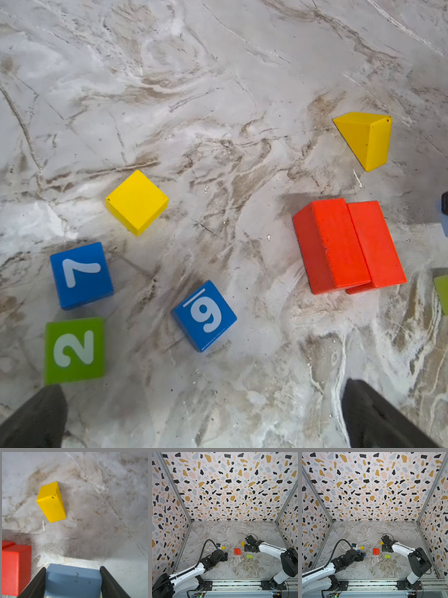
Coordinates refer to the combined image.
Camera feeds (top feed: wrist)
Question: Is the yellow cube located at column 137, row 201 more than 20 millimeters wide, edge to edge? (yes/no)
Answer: Yes

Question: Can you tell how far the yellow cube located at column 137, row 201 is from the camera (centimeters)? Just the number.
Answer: 19.9

